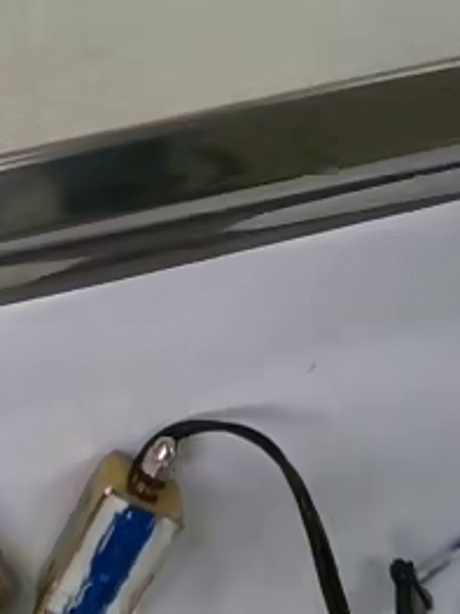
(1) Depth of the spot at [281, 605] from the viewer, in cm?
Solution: 18.2 cm
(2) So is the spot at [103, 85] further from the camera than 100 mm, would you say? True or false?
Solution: true
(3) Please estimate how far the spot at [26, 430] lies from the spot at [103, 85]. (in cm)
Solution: 6.4 cm
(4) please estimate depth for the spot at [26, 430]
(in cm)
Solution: 16.7 cm
